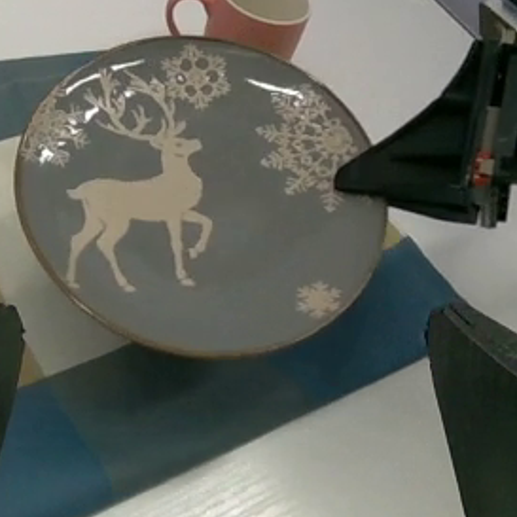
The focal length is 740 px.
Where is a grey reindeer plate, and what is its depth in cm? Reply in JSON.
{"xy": [182, 209], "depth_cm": 41.7}
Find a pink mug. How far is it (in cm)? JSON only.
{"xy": [258, 10], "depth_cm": 63.7}
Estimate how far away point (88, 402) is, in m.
0.44
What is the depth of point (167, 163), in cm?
43.0
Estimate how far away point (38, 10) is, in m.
0.67
